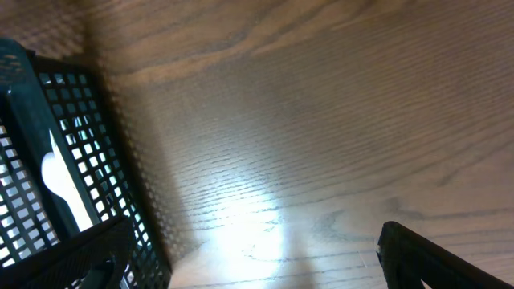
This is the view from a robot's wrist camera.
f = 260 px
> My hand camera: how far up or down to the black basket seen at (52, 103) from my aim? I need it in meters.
Up 0.018 m.
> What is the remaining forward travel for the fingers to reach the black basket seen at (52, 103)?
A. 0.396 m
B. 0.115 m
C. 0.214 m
B
